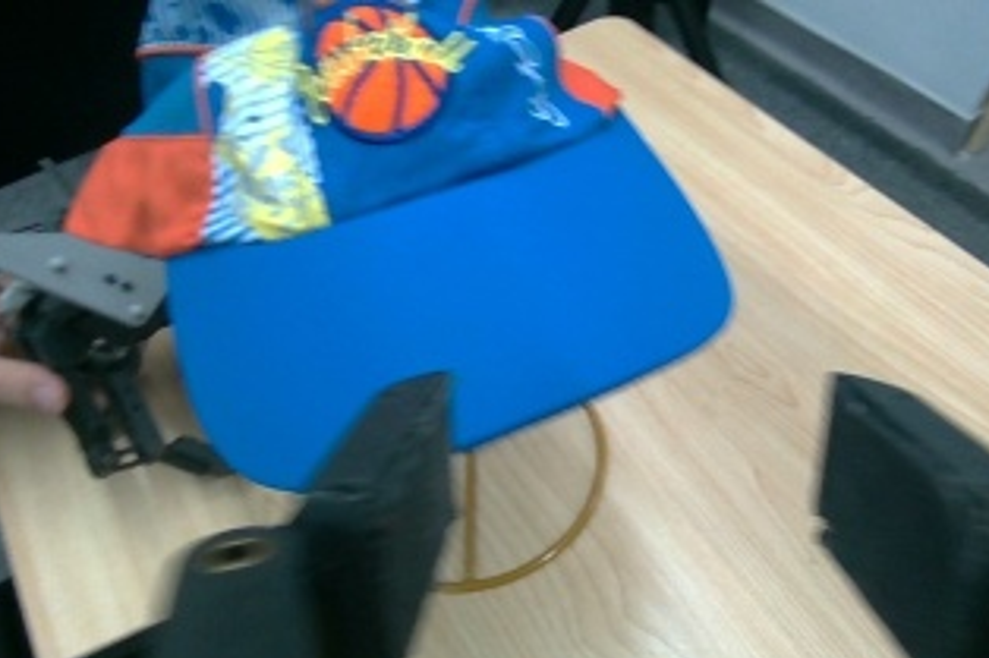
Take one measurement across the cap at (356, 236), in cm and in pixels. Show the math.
Actual size ≈ 14.1 cm
Opposite edges: (172, 314), (627, 122)
Apparent size = √((627 - 172)² + (314 - 122)²) = 494 px
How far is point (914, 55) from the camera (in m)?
1.407
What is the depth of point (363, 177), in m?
0.168
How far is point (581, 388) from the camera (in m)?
0.141
